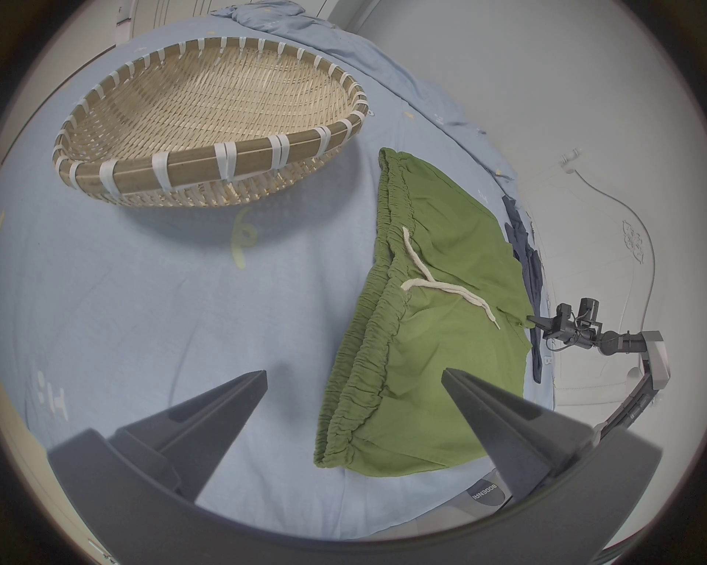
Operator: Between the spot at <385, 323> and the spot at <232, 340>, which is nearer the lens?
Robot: The spot at <232, 340>.
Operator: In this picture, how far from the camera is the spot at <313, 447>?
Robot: 117 mm.
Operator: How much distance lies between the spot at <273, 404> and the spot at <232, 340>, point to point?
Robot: 54 mm.
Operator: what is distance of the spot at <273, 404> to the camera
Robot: 116 mm.
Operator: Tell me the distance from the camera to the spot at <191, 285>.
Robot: 109 mm.
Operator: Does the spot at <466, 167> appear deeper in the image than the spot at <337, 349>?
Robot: Yes.
